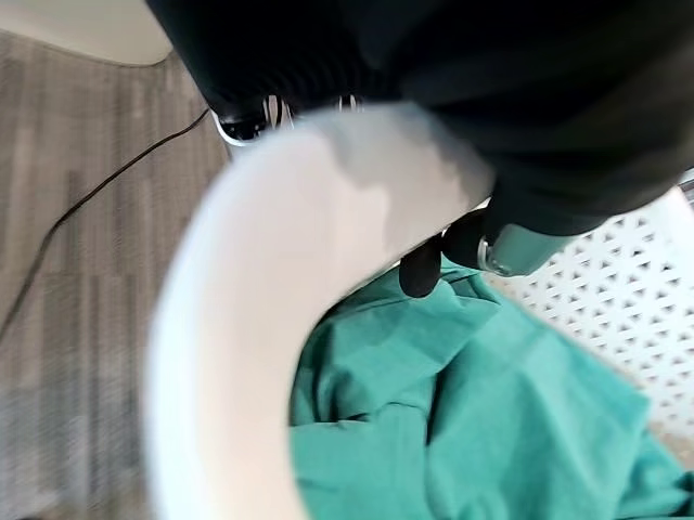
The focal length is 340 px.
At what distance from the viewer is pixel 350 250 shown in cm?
6.6

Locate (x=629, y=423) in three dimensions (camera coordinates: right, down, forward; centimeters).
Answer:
(14.5, 7.6, 17.8)

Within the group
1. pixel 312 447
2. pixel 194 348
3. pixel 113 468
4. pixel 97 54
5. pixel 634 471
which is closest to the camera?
pixel 194 348

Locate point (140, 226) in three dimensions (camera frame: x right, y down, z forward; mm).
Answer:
(-421, -103, 662)

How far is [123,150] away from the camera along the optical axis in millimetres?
684

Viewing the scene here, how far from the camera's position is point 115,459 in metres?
0.536

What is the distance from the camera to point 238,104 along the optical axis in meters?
0.070

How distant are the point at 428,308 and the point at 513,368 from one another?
54mm

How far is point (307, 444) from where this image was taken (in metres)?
0.135

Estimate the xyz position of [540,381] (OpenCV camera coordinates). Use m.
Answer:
(0.096, 0.053, 0.175)

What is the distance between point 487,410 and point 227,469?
150 mm

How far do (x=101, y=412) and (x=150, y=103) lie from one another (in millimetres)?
641

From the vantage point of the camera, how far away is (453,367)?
0.176m

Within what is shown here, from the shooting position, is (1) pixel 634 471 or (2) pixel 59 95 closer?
(1) pixel 634 471

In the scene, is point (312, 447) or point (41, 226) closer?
point (312, 447)

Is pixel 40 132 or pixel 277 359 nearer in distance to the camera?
pixel 277 359

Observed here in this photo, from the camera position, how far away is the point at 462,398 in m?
0.170

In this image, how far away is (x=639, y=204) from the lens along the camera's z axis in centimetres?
6.2

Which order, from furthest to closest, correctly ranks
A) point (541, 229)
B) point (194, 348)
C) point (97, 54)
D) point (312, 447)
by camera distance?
point (97, 54), point (312, 447), point (541, 229), point (194, 348)

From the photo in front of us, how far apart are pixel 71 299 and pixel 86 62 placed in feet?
1.654

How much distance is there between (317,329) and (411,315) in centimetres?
4.9

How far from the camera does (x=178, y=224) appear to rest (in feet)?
2.330

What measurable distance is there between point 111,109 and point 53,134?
0.411 feet
